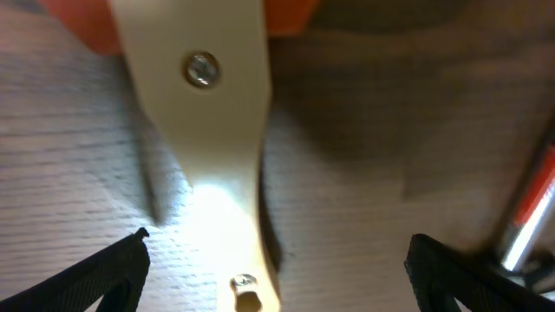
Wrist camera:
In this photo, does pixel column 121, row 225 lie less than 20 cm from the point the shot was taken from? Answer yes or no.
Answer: yes
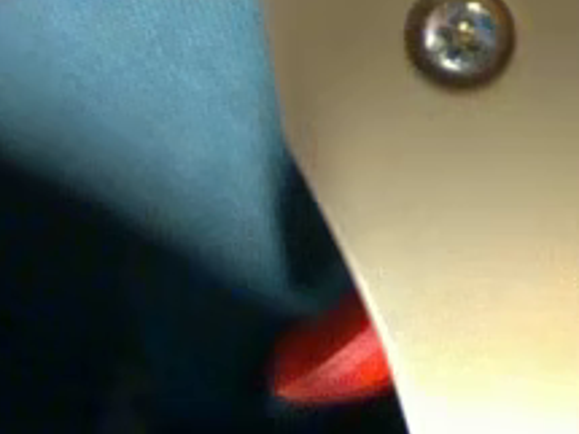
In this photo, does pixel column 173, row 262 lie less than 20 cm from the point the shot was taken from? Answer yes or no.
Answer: yes
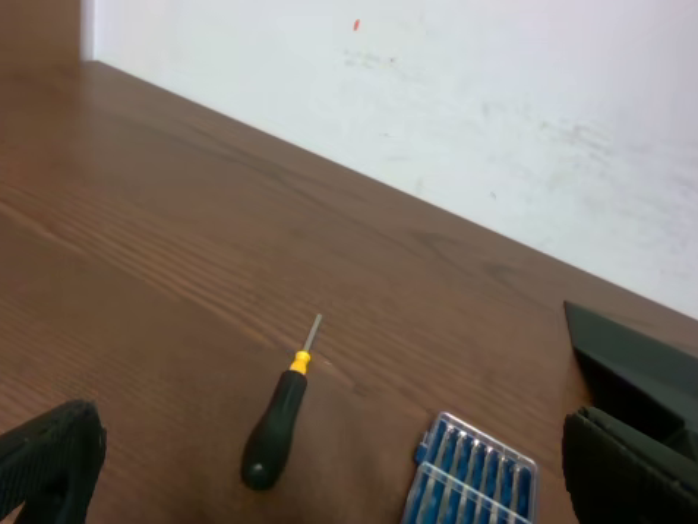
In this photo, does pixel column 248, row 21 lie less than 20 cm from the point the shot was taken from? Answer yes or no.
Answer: no
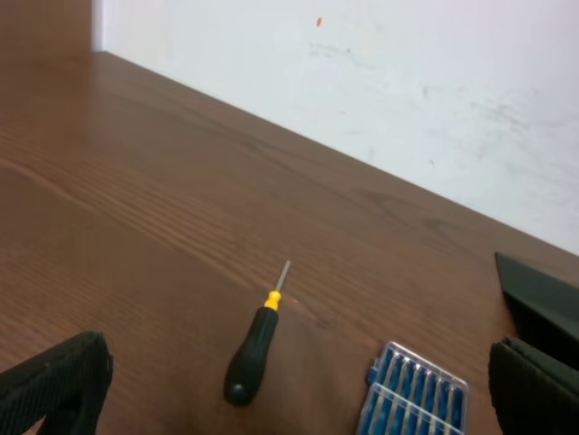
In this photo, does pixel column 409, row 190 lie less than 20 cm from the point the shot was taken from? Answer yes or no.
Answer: no
